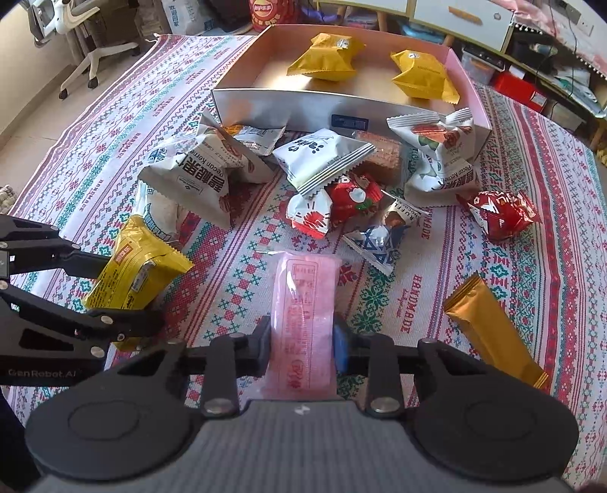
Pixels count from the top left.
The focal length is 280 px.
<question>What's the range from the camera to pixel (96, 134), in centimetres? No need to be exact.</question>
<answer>27 cm</answer>
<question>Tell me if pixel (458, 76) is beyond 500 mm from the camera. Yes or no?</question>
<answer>no</answer>
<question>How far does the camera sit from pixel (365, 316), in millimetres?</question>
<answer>170 mm</answer>
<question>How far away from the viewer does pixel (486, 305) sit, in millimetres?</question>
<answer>158 mm</answer>
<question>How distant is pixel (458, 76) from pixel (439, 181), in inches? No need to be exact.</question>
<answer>8 in</answer>
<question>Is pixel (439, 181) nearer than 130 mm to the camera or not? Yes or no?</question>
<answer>no</answer>
